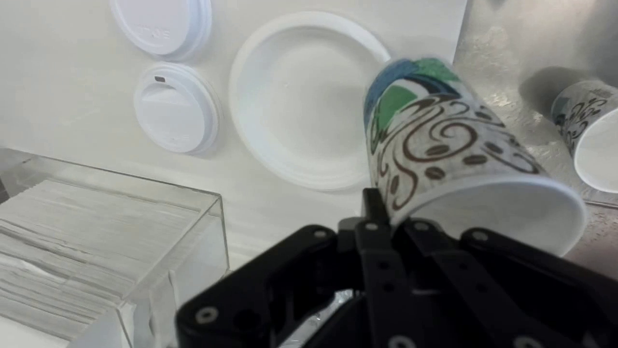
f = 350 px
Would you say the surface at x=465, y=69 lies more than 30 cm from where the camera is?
yes
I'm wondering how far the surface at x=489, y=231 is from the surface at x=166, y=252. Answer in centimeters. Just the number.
29.1
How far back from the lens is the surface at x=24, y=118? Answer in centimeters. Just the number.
40.8
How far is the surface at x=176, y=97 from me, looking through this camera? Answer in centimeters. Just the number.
31.7
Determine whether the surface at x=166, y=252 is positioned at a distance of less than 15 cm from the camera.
no
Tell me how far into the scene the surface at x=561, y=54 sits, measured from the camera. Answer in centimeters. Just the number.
37.7
